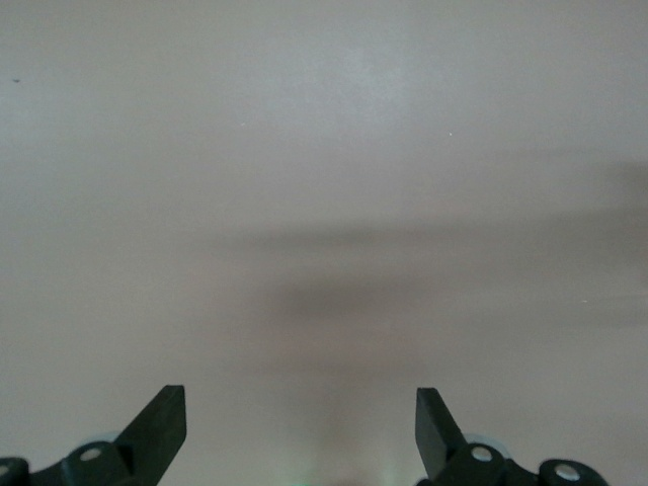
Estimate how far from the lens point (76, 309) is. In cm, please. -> Somewhere near 60.0 centimetres.
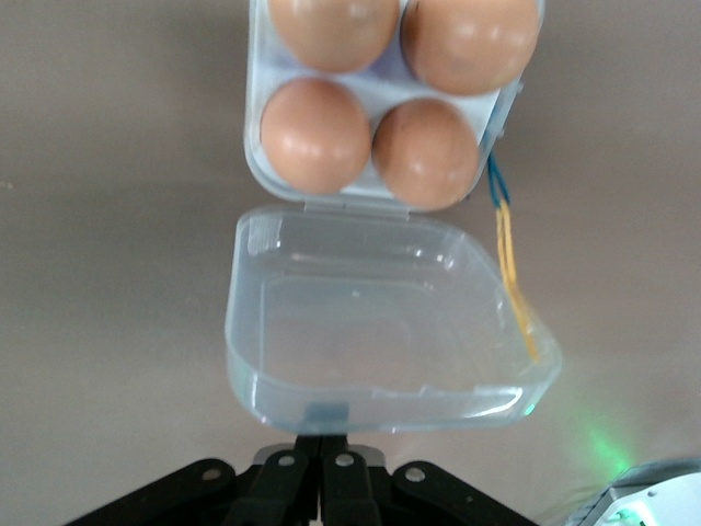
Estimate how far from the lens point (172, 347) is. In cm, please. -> Somewhere near 26.0 centimetres.
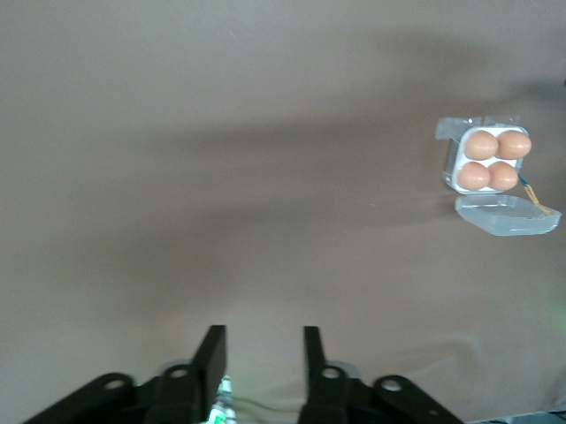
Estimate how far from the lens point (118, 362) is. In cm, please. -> Somewhere near 58.3 centimetres.
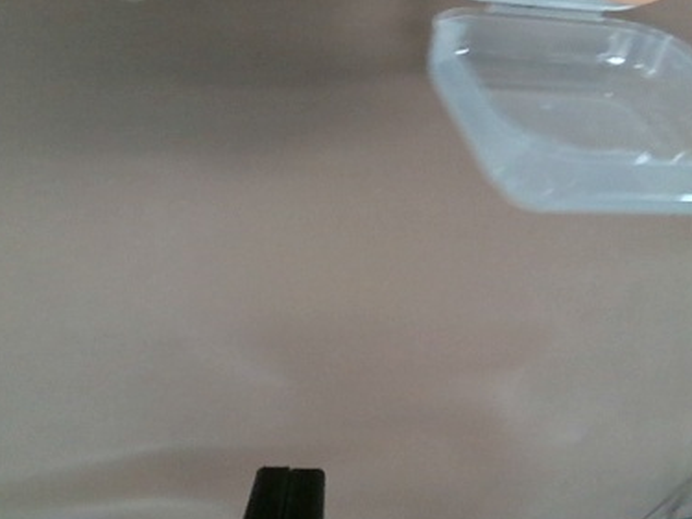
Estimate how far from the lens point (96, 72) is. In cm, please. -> Somewhere near 30.0 centimetres.
